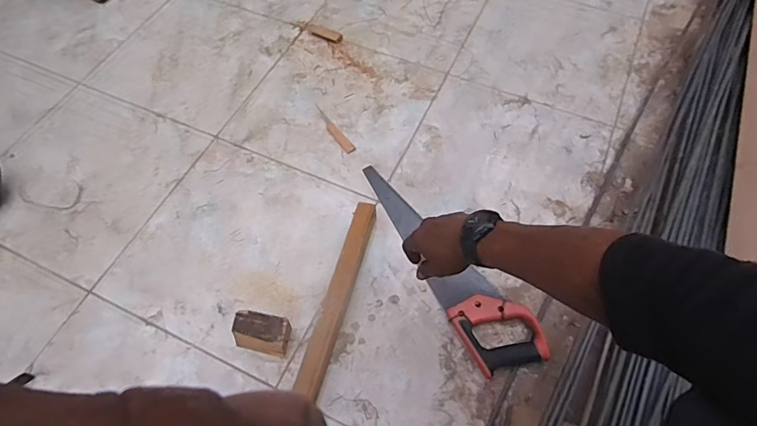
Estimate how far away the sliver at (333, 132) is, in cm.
100.3
